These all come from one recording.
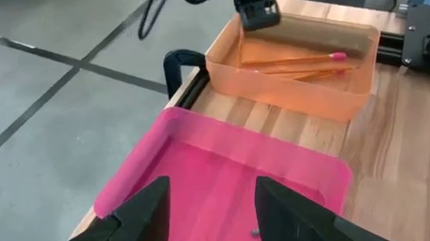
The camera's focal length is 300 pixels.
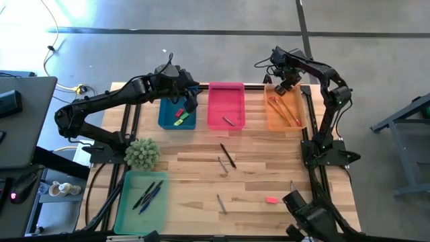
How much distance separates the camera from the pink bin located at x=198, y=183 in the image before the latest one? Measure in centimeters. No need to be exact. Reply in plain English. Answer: The pink bin located at x=198, y=183 in the image before the latest one lies at roughly 43 cm from the camera.
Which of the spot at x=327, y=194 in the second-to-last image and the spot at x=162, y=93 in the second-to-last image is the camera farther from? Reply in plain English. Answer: Comparing how far the spot at x=327, y=194 in the second-to-last image and the spot at x=162, y=93 in the second-to-last image are from the camera, the farther is the spot at x=162, y=93 in the second-to-last image.
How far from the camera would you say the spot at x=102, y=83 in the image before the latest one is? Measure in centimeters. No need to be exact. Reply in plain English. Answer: The distance from the camera to the spot at x=102, y=83 in the image before the latest one comes out to 206 cm.
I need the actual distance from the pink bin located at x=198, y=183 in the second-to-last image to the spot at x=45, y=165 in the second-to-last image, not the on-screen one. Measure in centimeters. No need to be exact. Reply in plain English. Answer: The Euclidean distance from the pink bin located at x=198, y=183 in the second-to-last image to the spot at x=45, y=165 in the second-to-last image measures 149 cm.
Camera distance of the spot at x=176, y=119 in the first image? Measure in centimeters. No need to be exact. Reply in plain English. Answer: In camera coordinates, the spot at x=176, y=119 in the first image has a depth of 46 cm.
